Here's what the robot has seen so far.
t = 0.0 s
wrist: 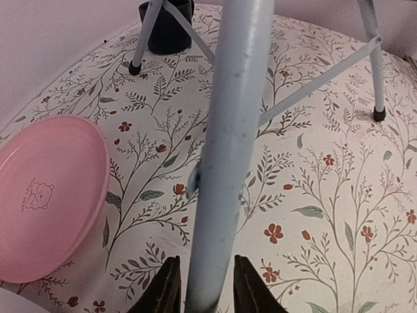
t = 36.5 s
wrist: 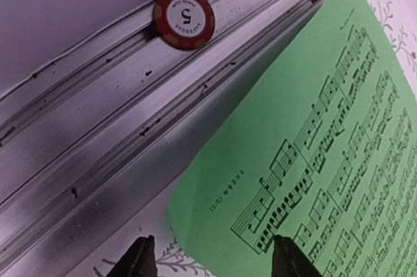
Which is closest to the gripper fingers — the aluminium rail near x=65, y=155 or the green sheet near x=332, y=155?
the aluminium rail

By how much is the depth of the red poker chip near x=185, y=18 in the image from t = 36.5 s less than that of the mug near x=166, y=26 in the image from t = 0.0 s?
13.4cm

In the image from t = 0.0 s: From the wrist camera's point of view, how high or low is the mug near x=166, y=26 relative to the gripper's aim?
13.6cm up

